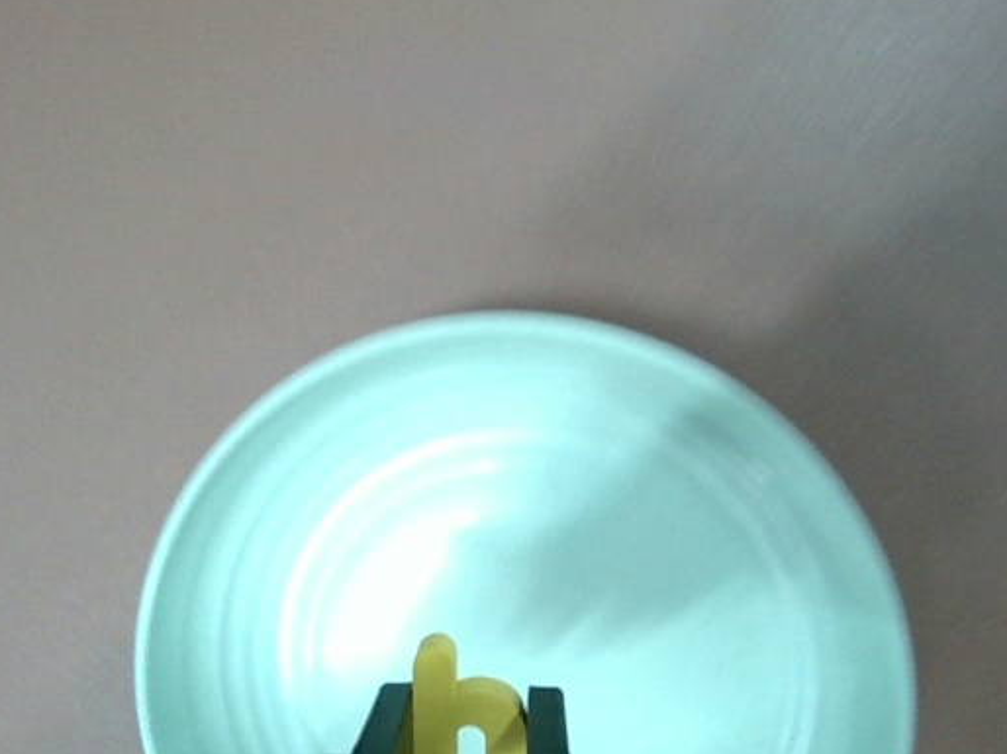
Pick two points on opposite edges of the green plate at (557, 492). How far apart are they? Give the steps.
Physical span ~ 18.8 cm
Edges: (163, 532), (904, 620)
Span in the image = sqrt((904 - 163)**2 + (620 - 532)**2) = 746 px
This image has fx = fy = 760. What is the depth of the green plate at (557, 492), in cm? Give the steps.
Distance = focal length * physical span / span in the image = 760 * 18.8 / 746 = 19.2 cm
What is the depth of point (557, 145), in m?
0.201
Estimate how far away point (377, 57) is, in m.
0.204
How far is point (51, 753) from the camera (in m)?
0.240
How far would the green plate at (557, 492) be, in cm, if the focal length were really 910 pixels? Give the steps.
Distance = focal length * physical span / span in the image = 910 * 18.8 / 746 = 22.9 cm
